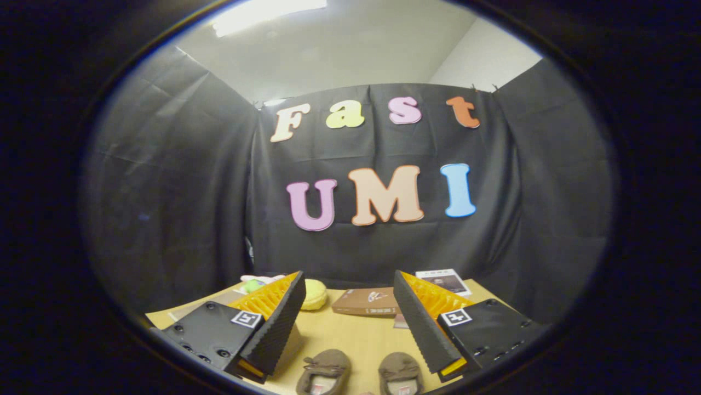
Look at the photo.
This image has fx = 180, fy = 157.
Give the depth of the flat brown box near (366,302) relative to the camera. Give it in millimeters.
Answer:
about 534mm
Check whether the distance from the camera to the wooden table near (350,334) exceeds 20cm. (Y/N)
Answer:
Y
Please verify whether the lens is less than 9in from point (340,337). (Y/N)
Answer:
N
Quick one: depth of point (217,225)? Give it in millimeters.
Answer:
about 787mm
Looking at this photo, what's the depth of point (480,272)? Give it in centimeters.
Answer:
about 73.4cm
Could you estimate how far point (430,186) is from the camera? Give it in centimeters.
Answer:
about 86.9cm
